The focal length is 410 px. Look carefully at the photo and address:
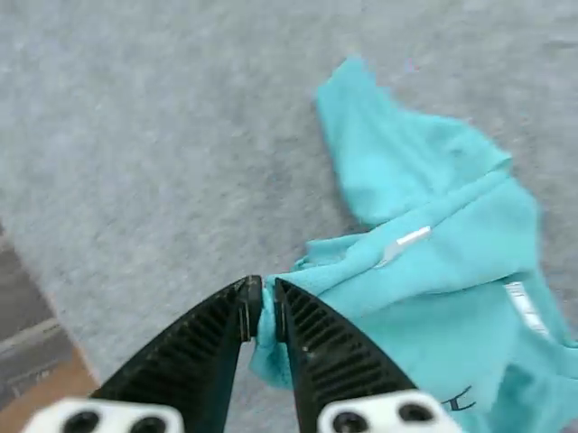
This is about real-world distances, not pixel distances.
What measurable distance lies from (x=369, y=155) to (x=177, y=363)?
0.172 metres

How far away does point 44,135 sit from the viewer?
25.8cm

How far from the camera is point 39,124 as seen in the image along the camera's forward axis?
257mm

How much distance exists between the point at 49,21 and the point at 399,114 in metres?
0.220

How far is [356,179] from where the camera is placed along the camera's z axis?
229mm

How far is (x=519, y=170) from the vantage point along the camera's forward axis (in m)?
0.258

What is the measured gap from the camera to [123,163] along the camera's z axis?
10.18 inches

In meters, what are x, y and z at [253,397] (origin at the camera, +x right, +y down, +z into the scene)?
(-0.017, 0.121, 0.270)

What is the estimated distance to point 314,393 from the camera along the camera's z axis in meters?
0.083

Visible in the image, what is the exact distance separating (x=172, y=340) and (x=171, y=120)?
0.617 ft

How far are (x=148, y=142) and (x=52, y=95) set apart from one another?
66 millimetres

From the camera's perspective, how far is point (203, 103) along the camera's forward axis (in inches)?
10.07

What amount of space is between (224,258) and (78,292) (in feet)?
0.317

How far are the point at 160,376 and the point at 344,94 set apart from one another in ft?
0.661

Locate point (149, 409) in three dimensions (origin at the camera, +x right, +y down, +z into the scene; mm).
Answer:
(-23, 34, 72)

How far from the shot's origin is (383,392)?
81 millimetres

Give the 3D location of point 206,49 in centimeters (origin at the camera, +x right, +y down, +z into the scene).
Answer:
(-4.5, -10.1, 25.4)

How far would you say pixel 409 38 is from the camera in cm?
25.3
